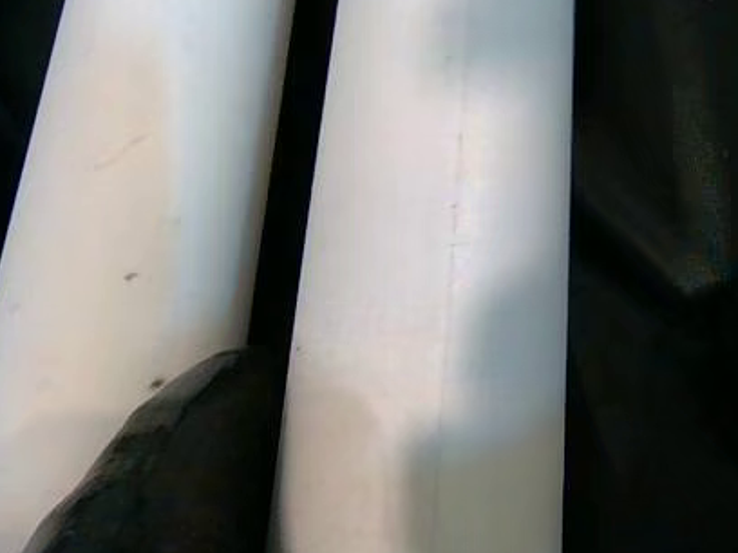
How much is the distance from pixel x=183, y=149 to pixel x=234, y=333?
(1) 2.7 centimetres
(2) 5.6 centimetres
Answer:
1
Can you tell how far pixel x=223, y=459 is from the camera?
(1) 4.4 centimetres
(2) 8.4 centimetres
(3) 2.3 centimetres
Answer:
2
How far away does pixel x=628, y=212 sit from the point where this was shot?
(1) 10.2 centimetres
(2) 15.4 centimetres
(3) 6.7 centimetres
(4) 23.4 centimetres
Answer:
1
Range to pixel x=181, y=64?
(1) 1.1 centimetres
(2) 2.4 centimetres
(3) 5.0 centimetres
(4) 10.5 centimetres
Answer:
4
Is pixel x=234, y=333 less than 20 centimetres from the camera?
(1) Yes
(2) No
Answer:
1
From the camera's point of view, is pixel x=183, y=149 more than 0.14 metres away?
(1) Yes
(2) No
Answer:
2
